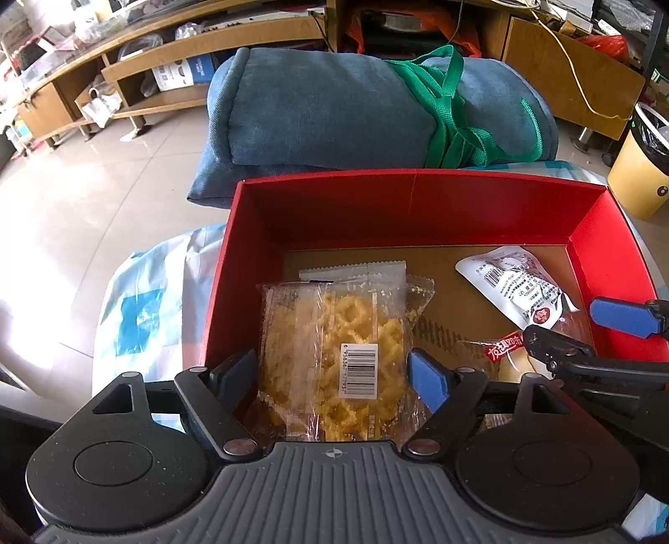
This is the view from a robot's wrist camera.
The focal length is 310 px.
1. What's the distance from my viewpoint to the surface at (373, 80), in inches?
9.4 in
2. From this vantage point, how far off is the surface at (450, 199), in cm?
19.6 cm
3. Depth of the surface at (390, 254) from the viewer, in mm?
230 mm
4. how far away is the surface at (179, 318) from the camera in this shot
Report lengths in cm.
21.8 cm
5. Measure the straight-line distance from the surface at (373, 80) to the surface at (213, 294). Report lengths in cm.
22.9 cm
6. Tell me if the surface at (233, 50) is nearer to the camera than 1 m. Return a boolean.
true
